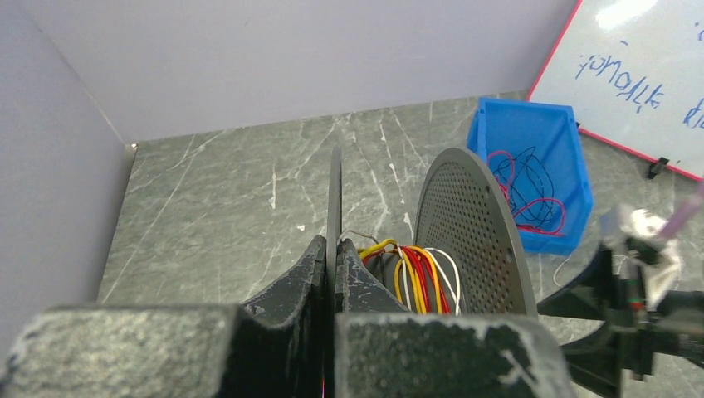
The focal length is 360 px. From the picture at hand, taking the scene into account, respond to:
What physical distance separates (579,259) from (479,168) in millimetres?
482

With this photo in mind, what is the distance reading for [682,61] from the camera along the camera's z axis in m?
0.576

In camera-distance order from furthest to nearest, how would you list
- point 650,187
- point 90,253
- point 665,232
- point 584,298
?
point 650,187 → point 90,253 → point 584,298 → point 665,232

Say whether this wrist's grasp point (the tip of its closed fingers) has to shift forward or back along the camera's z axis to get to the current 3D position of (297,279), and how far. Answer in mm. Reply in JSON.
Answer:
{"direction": "back", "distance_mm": 54}

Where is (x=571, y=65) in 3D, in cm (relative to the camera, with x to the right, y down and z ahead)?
(41.3, -25.4, 66.4)

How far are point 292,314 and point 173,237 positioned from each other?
2.001 feet

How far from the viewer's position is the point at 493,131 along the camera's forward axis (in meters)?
0.643

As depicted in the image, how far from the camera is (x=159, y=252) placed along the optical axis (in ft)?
1.932

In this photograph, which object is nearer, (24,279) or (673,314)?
(673,314)

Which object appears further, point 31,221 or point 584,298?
point 31,221

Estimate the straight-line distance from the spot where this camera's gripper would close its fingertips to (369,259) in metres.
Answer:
0.037

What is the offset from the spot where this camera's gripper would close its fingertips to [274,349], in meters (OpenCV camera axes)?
(-0.004, 0.002, -0.103)

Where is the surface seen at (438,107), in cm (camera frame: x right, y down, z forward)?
(18.8, -20.2, 76.8)

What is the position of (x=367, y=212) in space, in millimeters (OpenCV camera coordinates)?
(28, 20, 620)

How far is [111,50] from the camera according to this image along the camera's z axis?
1.969ft

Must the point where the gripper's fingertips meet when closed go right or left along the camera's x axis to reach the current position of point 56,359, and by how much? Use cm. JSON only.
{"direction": "left", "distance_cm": 2.0}

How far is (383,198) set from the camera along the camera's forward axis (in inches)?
25.02

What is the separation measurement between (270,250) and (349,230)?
0.135 m

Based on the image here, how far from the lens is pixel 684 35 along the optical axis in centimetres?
56.7

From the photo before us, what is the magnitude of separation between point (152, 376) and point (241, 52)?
69.3 centimetres

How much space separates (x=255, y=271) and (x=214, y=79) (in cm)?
37.2

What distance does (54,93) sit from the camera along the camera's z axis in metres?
0.563

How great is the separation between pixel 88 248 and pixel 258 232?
0.275 m

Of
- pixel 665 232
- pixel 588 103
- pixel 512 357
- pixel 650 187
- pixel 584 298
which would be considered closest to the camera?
pixel 512 357

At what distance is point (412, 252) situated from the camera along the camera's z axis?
7.30 inches

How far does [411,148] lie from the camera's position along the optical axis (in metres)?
0.702

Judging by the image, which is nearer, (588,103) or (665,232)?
(665,232)
